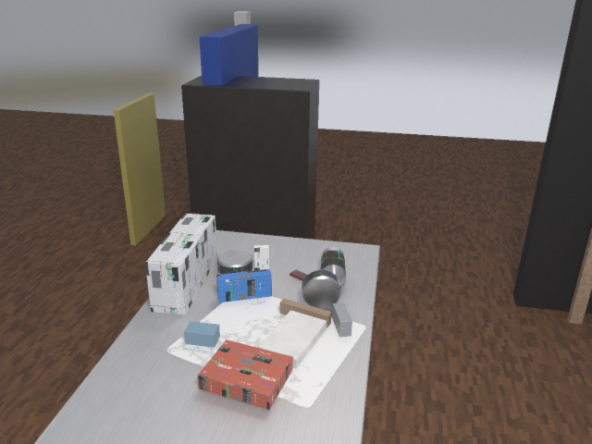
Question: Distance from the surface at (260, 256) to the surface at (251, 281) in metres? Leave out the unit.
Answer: 0.11

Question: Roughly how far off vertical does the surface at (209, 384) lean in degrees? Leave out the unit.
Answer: 1

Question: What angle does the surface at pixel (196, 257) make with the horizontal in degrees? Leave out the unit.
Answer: 90

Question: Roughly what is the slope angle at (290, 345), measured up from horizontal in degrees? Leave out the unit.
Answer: 0

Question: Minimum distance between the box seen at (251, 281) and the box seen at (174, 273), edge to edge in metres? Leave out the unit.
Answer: 0.05

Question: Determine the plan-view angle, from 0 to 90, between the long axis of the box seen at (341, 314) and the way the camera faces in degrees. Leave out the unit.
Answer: 10

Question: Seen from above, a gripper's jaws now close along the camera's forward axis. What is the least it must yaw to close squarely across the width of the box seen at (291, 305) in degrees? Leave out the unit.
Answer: 26

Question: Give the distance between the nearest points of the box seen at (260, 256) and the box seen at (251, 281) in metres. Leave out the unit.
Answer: 0.08

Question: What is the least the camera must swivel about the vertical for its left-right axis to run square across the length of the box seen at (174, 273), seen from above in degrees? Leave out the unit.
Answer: 8

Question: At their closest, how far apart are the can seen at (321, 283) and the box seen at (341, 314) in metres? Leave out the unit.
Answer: 0.03

